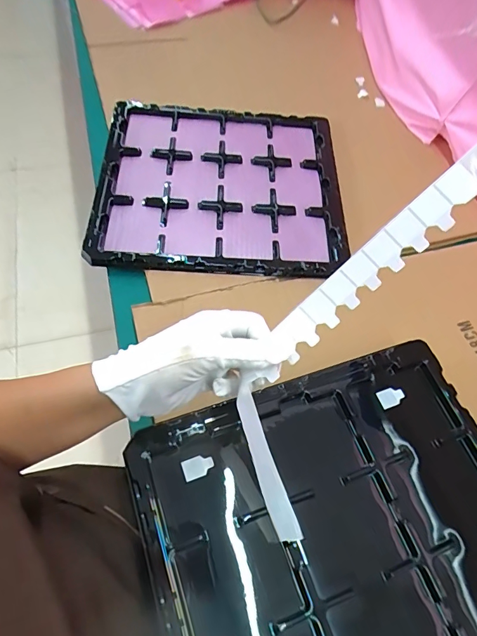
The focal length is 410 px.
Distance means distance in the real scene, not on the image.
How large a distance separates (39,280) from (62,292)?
0.324 feet

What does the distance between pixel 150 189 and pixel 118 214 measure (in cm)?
6.6

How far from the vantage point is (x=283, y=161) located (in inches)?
27.24

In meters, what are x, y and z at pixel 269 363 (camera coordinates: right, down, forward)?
(0.023, 0.034, 0.308)

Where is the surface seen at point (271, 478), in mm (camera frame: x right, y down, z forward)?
(28, 133, 343)

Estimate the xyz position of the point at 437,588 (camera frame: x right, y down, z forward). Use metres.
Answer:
(0.173, 0.234, 0.358)

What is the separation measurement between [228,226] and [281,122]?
0.861ft

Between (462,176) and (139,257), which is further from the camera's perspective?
(139,257)

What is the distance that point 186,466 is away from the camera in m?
0.39

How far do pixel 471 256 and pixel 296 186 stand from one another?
1.026 feet

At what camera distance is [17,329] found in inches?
56.33

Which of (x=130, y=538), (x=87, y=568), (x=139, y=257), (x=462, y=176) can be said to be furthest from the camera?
(x=139, y=257)

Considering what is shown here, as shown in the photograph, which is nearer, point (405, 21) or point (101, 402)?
point (101, 402)

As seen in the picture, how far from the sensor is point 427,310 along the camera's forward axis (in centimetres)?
73.9

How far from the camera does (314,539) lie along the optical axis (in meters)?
0.41

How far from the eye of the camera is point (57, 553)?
0.32m

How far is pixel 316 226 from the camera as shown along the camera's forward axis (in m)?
0.63

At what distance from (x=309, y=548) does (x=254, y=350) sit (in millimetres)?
234

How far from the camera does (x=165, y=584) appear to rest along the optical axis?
33.9 cm

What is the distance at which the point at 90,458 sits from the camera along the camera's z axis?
0.61 metres

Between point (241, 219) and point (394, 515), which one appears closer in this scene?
point (394, 515)

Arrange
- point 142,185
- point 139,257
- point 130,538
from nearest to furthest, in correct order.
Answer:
point 130,538 → point 139,257 → point 142,185

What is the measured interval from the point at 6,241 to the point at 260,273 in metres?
1.21
